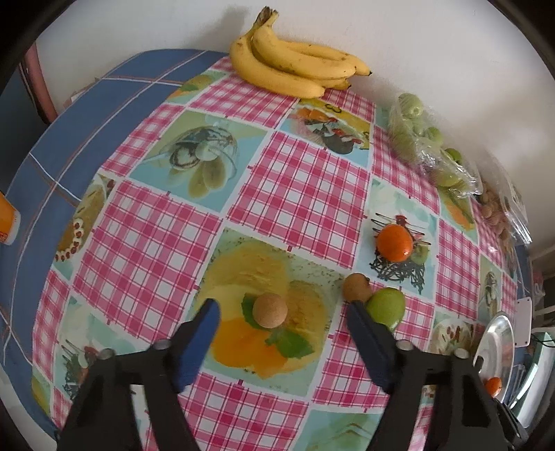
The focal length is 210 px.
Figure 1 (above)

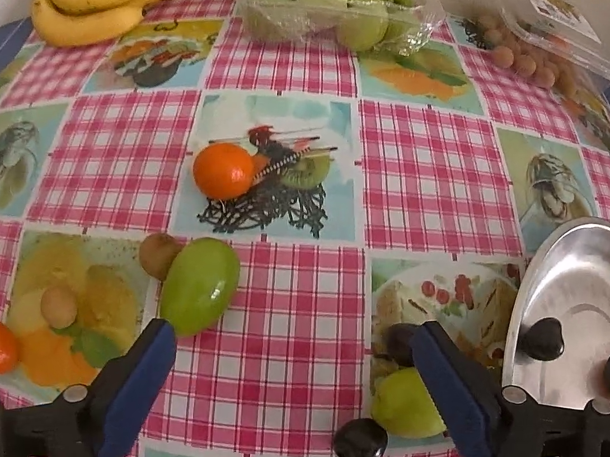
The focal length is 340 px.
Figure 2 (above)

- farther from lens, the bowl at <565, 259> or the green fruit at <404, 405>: the bowl
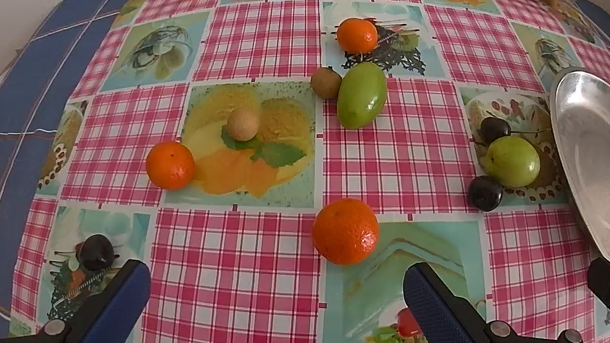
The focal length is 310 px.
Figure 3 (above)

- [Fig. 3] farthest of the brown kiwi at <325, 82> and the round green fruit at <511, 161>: the brown kiwi
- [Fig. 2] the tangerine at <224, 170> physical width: 3.9 centimeters
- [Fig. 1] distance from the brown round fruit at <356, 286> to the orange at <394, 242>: 5.8 centimeters
